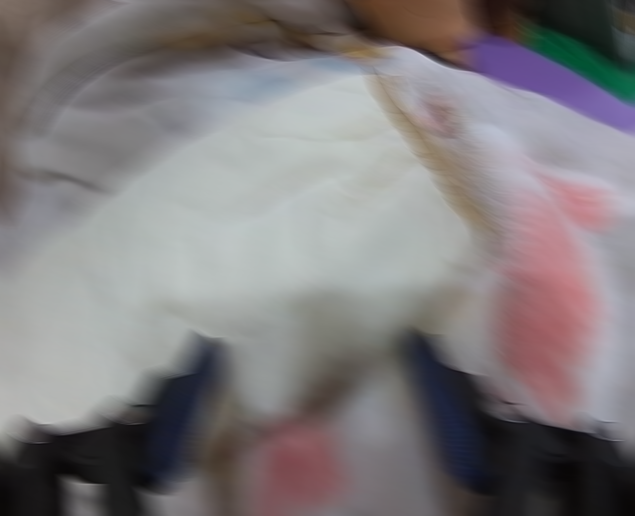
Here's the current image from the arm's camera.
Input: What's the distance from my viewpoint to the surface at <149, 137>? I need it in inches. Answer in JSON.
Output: {"value_in": 7.2}
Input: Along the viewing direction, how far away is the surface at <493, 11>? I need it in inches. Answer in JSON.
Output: {"value_in": 10.5}
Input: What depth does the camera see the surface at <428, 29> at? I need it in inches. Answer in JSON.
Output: {"value_in": 8.8}
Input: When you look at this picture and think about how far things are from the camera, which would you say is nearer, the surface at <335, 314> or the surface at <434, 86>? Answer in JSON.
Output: {"value": "surface at <335, 314>"}
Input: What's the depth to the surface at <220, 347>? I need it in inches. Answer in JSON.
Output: {"value_in": 4.9}
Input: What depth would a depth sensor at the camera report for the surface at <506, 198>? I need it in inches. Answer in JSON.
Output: {"value_in": 4.2}
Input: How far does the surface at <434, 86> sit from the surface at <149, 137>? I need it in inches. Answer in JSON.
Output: {"value_in": 6.3}
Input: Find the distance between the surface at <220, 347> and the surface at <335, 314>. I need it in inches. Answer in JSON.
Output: {"value_in": 1.8}
